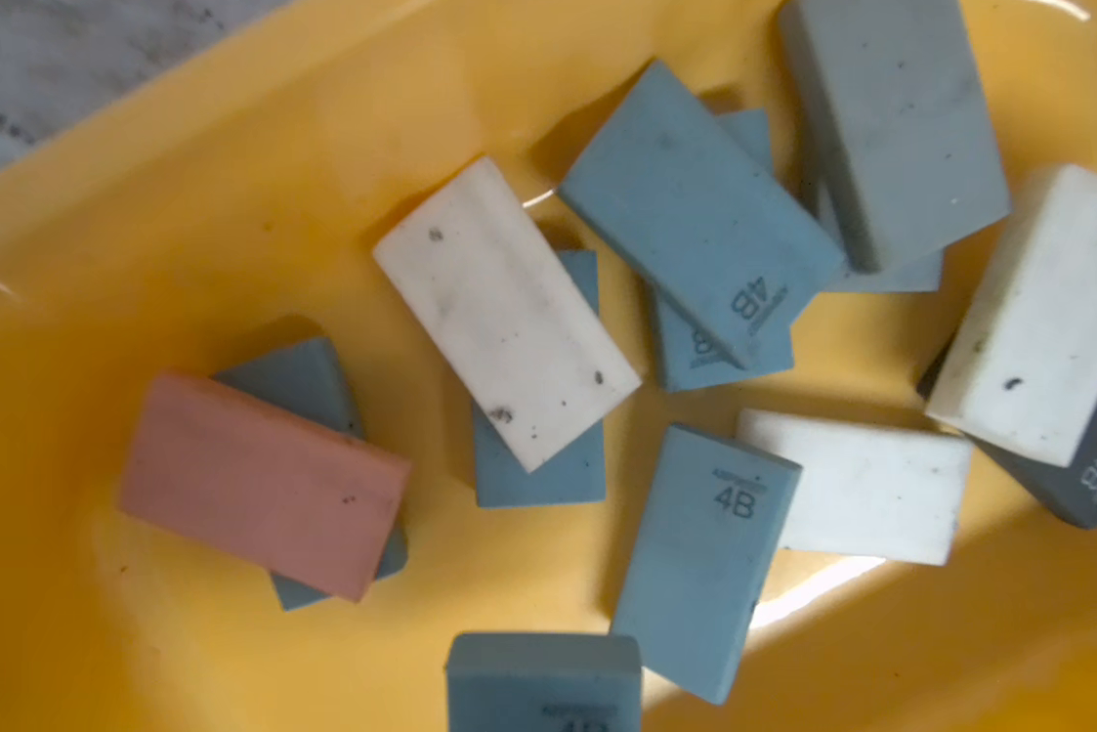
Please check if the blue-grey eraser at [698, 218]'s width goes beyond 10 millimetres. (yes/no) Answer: yes
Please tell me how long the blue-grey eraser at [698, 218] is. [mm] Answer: 45 millimetres
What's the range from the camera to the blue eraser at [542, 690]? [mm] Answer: 84 millimetres
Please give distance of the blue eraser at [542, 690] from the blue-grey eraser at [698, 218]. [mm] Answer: 74 millimetres
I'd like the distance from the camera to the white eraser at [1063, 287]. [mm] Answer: 120 millimetres
